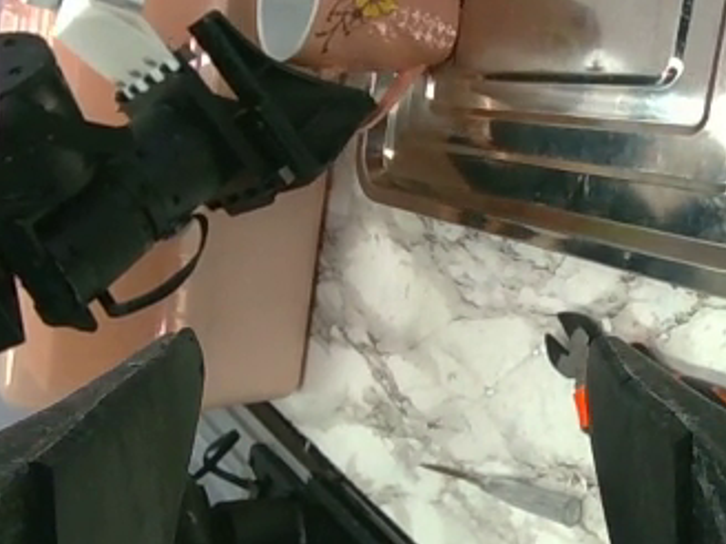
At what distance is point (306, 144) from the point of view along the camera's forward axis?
466 millimetres

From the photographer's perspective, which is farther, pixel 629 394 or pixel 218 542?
pixel 218 542

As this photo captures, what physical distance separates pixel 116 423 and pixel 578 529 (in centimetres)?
35.0

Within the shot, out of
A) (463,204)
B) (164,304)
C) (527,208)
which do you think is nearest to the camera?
(527,208)

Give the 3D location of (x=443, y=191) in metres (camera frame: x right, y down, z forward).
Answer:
(0.050, -0.049, 0.527)

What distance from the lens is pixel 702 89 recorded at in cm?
36.3

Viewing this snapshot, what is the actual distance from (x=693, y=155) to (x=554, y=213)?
0.294 feet

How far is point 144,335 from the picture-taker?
591 millimetres

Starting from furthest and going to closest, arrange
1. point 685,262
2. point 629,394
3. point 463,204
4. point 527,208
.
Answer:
point 463,204, point 527,208, point 685,262, point 629,394

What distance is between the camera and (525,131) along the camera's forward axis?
1.524ft

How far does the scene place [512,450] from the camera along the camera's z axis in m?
0.46

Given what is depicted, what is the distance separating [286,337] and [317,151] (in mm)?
223

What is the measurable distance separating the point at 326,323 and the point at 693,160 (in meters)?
0.34

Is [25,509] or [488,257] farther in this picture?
[488,257]

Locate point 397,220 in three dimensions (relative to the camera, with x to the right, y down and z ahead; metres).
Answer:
(0.023, -0.035, 0.573)

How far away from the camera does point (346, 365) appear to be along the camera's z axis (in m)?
0.62

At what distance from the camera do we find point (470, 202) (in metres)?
0.50

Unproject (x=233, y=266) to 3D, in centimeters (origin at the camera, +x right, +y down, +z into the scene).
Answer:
(-8.9, -0.4, 61.4)

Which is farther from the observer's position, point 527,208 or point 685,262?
point 527,208

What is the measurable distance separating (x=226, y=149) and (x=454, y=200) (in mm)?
143

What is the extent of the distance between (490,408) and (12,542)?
0.41 m

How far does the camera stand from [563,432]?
429 mm

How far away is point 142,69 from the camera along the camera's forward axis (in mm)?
441
